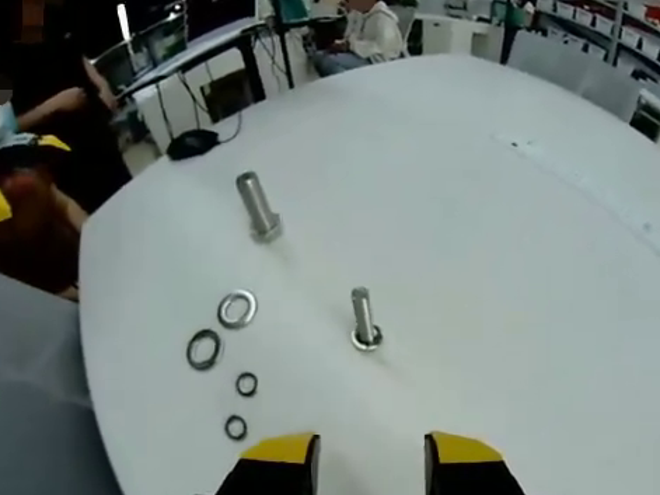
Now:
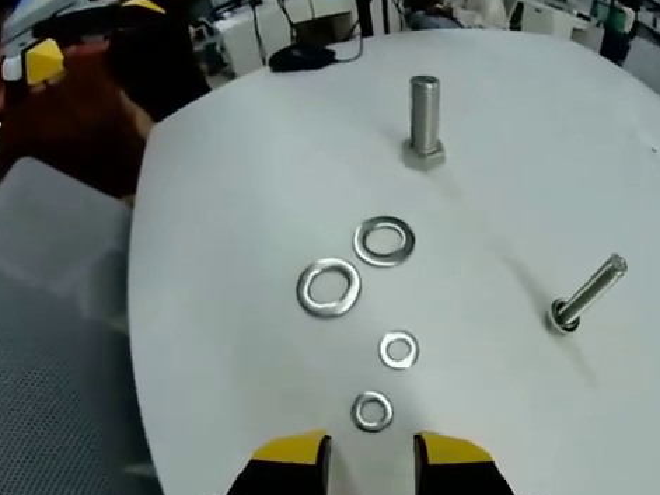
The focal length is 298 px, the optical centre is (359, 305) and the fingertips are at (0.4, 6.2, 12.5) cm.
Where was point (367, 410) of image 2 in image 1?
[233, 428]
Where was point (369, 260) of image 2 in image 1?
[228, 325]
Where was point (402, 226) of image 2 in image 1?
[248, 296]
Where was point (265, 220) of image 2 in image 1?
[164, 305]
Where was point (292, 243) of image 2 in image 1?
[176, 316]
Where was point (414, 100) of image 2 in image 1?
[243, 194]
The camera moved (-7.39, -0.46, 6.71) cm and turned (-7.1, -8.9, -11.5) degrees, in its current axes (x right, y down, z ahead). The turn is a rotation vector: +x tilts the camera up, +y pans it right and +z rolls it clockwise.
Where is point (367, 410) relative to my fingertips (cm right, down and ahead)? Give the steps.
In image 1: (233, 428)
Lens distortion: too large to triangulate
Estimated depth ≈ 13.3 cm
Right of the camera ≈ 0.4 cm
Down from the camera ≈ 4.9 cm
Offset = (right, down, depth) - fingertips = (0.4, 4.9, 13.3) - (0.4, 6.2, 12.5) = (0.0, -1.3, 0.8) cm
Between the fingers? maybe
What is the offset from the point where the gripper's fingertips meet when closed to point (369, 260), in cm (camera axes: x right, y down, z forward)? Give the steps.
In image 1: (228, 325)
Lens distortion: too large to triangulate
Estimated depth ≈ 16.7 cm
Right of the camera = (x - centre x) * depth / focal length = (369 - 359) * 16.7 / 298 = 0.6 cm
Down from the camera = (y - centre y) * depth / focal length = (260 - 305) * 16.7 / 298 = -2.5 cm
Offset = (right, down, depth) - fingertips = (0.6, -2.5, 16.7) - (0.4, 6.2, 12.5) = (0.2, -8.7, 4.2) cm
Between the fingers? no
